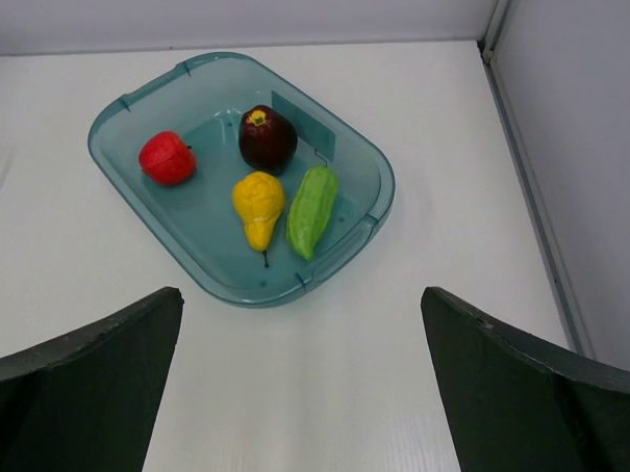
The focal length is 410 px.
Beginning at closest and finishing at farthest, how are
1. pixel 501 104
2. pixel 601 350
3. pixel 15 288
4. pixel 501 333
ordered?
1. pixel 501 333
2. pixel 601 350
3. pixel 15 288
4. pixel 501 104

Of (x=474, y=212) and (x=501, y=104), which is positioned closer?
(x=474, y=212)

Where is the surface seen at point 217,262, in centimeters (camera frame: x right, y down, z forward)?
(-11.9, 3.2, 49.6)

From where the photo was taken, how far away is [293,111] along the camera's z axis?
53.7 centimetres

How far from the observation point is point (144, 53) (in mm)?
708

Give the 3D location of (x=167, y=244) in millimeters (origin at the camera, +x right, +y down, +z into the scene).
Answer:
(-151, 9, 413)

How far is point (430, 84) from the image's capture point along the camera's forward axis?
64.2 centimetres

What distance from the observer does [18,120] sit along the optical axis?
2.081ft

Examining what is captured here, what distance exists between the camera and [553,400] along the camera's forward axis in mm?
71

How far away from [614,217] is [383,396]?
0.296 meters

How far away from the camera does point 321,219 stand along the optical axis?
47.2 centimetres

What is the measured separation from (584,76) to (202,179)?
481mm

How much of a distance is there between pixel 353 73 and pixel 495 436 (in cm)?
65.0

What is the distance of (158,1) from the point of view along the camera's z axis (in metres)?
0.652

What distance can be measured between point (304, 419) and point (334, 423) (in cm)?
3.0

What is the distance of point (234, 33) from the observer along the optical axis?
2.295 ft
